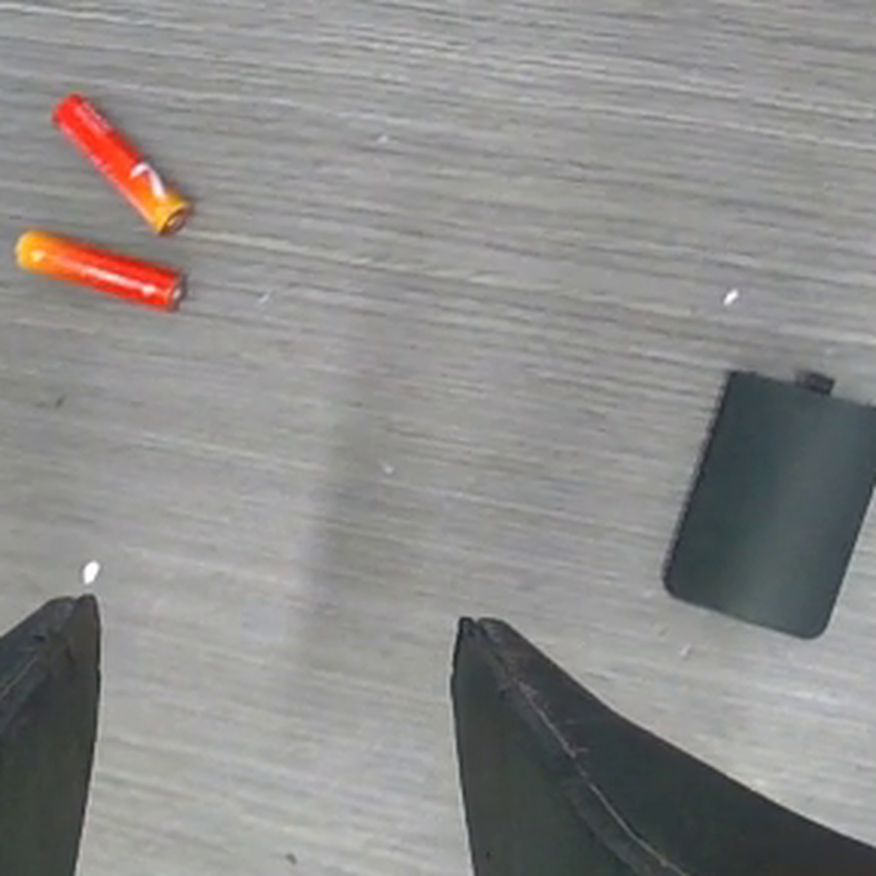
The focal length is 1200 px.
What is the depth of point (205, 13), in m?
0.304
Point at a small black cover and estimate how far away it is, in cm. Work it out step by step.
Location: (792, 460)
Endpoints: (739, 616), (820, 374)
Apparent size = sqrt((820 - 739)**2 + (616 - 374)**2) = 255 px
Real size ~ 6.0 cm
Depth = focal length * real size / apparent size = 1200 * 6.0 / 255 = 28.2 cm
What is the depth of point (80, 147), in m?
0.310
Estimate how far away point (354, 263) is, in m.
0.298
